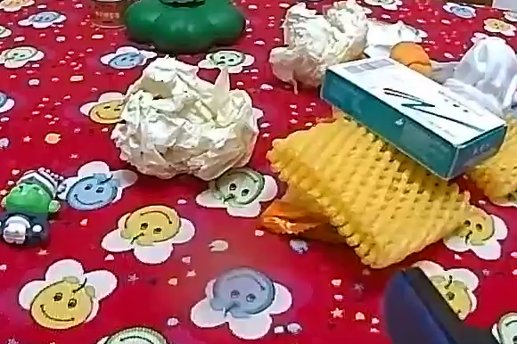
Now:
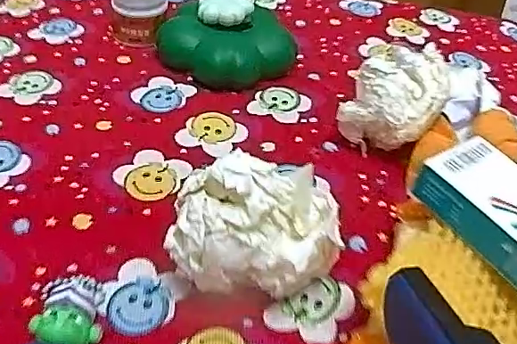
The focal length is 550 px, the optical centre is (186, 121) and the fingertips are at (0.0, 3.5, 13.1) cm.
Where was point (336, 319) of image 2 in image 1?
[260, 201]
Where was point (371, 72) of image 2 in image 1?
[294, 18]
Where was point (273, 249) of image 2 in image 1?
[196, 132]
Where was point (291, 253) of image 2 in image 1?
[212, 135]
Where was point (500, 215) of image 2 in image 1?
[393, 99]
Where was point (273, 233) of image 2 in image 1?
[197, 121]
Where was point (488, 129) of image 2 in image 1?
[400, 56]
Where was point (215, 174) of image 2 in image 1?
[149, 73]
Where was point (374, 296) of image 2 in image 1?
[283, 162]
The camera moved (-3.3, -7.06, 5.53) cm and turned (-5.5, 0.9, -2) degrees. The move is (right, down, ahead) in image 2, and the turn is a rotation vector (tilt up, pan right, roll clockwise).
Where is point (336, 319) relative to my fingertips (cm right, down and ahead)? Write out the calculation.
Same point in image 1: (260, 201)
Lens distortion: too large to triangulate
Depth ≈ 22.0 cm
Right of the camera ≈ 6.5 cm
Down from the camera ≈ 8.6 cm
Offset = (right, down, depth) − fingertips = (6.5, 8.6, 22.0) − (0.0, 3.5, 13.1) = (6.5, 5.1, 8.9) cm
Between the fingers? no
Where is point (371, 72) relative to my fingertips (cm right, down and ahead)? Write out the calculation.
Same point in image 1: (294, 18)
Lens distortion: small
Without the rotation = (294, 18) rotated by (5.5, -0.9, 2) degrees = (292, -34)
Disparity in y = -34 − 72 = -106 px
Pixels from centre = -34 − 121 = -155 px
Depth = (focal length × move down − pixels from centre × move ahead) ÷ disparity = (550 × (-7.06) − (-155) × 5.53) ÷ (-106) = (-3883 − (-857.15)) ÷ (-106) = -3025.85 ÷ (-106) = 28.5 cm
Right of the camera ≈ 10.0 cm
Down from the camera ≈ -2.6 cm
Offset = (right, down, depth) − fingertips = (10.0, -2.6, 28.5) − (0.0, 3.5, 13.1) = (10.0, -6.1, 15.4) cm
Between the fingers? no
